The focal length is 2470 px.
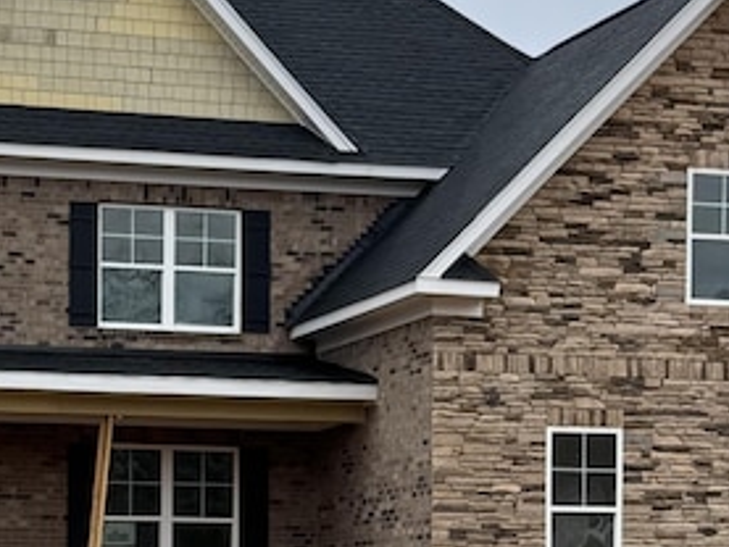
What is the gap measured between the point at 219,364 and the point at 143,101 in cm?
322

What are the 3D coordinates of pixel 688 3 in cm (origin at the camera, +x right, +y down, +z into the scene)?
(336, -280, 2597)

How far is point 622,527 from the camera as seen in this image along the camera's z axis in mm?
25674

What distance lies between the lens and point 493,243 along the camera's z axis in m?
25.5

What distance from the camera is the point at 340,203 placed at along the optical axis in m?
28.9

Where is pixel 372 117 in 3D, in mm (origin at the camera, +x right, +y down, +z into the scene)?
(93, -1888, 29860)

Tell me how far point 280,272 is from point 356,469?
2.64 m

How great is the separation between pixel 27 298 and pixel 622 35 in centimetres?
723

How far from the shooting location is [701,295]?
26446mm

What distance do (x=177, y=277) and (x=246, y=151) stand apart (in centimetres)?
165

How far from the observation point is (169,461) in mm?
28178

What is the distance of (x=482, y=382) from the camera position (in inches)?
996

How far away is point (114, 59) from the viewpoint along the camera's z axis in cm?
2825

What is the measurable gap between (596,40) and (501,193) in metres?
4.40

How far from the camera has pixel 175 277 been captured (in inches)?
1110

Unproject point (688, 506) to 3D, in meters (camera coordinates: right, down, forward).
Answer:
(3.35, 2.42, 25.90)

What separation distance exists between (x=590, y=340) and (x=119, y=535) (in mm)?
5898

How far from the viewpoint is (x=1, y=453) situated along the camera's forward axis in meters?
27.4
